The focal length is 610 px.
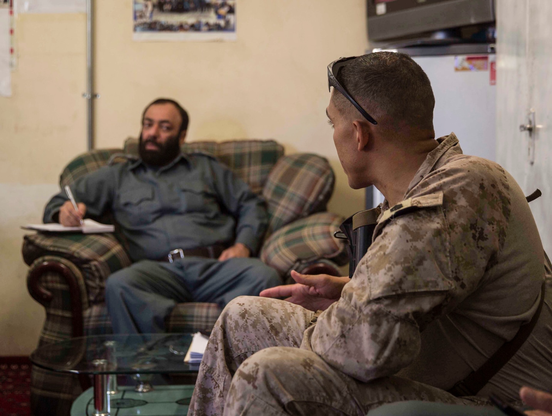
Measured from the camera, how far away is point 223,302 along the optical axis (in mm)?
2469

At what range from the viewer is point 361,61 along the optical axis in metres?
1.10

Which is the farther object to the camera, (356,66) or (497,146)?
(497,146)

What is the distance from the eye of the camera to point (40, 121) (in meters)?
3.28

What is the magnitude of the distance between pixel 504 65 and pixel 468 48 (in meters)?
0.54

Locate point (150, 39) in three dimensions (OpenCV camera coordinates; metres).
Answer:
(-0.69, -0.92, 3.32)

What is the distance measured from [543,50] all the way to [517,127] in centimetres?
44

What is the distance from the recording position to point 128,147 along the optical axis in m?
3.14

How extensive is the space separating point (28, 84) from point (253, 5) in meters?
1.29

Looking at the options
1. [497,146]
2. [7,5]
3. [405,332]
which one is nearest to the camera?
[405,332]

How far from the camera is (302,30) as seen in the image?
3.35m

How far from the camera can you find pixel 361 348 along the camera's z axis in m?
0.90

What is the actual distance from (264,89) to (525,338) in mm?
2576

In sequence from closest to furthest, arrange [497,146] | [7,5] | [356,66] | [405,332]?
[405,332] < [356,66] < [497,146] < [7,5]

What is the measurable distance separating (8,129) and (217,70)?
1169 millimetres

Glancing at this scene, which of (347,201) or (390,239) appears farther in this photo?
(347,201)

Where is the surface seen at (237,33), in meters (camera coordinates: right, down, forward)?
(-0.21, -0.96, 3.34)

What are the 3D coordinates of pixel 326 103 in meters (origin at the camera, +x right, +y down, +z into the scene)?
(0.28, -0.58, 3.36)

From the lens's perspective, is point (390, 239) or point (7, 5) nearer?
point (390, 239)

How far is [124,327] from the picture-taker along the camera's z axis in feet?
7.78

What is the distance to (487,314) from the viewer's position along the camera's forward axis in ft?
3.26

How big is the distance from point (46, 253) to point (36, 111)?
108cm

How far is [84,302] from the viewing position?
2475mm
